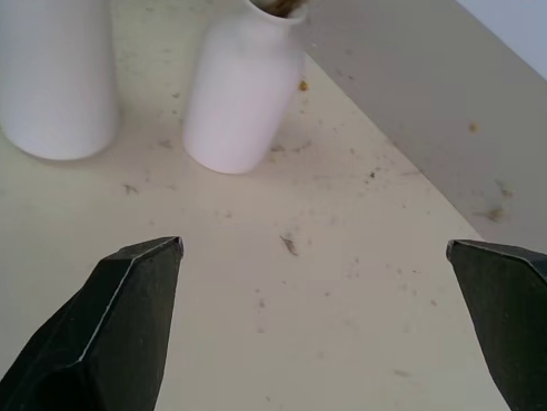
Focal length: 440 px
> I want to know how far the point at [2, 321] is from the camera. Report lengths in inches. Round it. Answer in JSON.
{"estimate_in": 10}
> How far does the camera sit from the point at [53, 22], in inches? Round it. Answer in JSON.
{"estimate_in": 10}
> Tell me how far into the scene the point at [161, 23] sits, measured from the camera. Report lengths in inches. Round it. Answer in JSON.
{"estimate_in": 18}
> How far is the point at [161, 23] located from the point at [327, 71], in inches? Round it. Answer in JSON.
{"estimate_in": 8}
